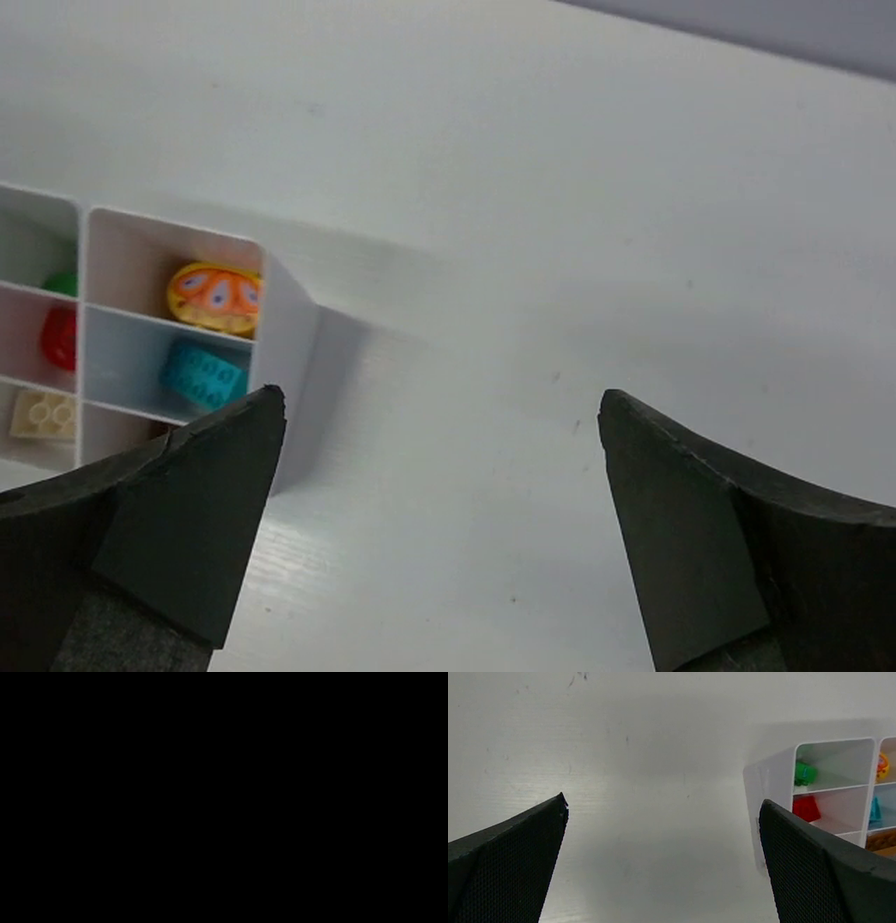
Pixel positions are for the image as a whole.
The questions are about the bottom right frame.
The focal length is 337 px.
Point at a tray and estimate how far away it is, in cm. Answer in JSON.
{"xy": [766, 788], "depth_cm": 38.6}
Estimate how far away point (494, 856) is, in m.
0.092
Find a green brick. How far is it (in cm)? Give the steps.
Location: (805, 773)
Endpoints: (805, 785), (807, 763)
Apparent size = sqrt((807 - 805)^2 + (785 - 763)^2) = 22 px
Real size ≈ 2.8 cm
Depth = focal length * real size / apparent size = 337 * 2.8 / 22 = 42.9 cm
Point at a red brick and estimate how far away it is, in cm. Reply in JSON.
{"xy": [806, 807], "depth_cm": 43.6}
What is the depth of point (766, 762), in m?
0.381
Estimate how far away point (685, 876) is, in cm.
41.3
